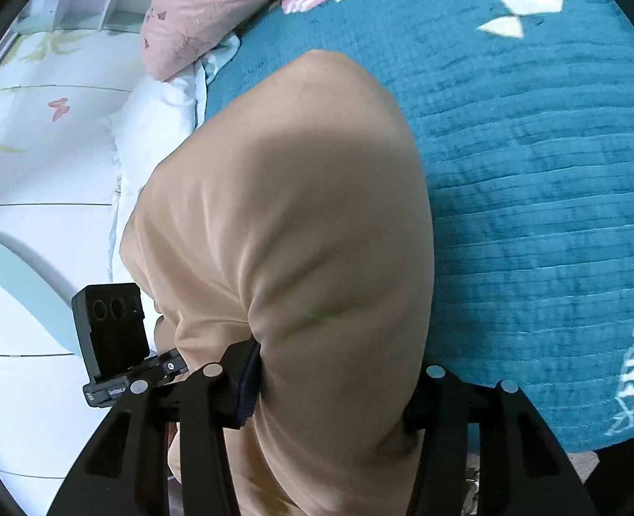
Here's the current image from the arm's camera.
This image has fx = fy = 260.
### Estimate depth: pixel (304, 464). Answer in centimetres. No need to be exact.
7

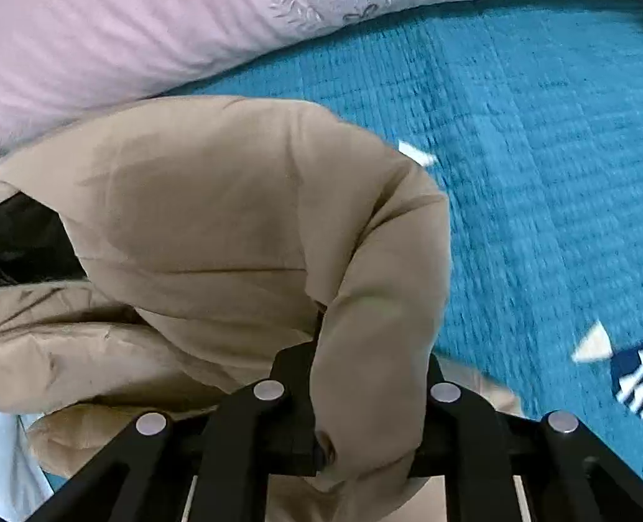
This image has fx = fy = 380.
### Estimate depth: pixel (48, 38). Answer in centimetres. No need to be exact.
28

